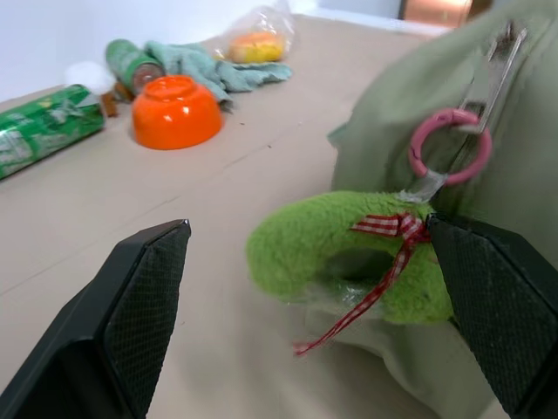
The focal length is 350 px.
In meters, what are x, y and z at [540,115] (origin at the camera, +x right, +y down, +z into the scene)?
(0.068, -0.025, 0.089)

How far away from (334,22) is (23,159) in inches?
26.93

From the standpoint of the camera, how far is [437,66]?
0.358 feet

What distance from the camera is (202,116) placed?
1.278ft

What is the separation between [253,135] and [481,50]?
12.38 inches

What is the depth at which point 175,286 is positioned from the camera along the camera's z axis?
0.089m

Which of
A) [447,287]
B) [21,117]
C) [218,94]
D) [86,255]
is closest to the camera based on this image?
[447,287]

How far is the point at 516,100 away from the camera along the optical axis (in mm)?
92

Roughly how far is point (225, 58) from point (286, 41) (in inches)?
4.23

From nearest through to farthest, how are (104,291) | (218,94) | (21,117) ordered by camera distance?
1. (104,291)
2. (21,117)
3. (218,94)

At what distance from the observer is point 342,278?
122 mm

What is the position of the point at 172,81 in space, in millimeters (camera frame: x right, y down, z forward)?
(-126, -149, 400)

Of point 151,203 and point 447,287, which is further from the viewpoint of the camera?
point 151,203

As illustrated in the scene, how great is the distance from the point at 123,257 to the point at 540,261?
0.085m

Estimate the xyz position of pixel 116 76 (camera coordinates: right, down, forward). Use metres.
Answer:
(-0.230, -0.187, 0.480)

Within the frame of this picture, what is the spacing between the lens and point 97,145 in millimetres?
398

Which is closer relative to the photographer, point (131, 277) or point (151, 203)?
point (131, 277)

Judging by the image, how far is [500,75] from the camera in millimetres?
93

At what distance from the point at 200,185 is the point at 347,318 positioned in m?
0.238

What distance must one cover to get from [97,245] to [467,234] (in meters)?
0.271

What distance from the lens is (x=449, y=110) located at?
0.098 metres

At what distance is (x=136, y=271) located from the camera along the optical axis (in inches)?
2.67

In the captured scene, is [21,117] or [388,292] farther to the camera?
[21,117]
